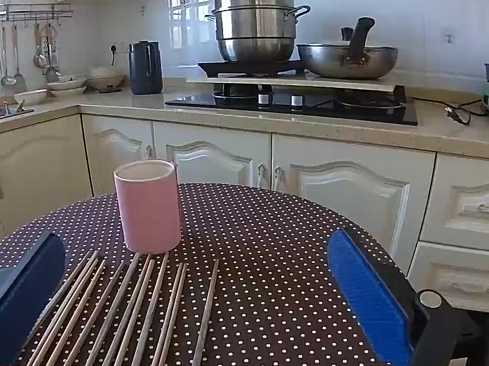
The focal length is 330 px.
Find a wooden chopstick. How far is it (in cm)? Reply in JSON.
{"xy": [211, 293], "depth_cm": 33.6}
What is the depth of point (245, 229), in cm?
47.3
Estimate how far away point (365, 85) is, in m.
0.750
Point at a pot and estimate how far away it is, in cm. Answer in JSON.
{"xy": [255, 20], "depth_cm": 96.6}
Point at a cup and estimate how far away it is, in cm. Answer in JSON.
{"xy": [146, 185], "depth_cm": 39.6}
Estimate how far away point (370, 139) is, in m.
0.650
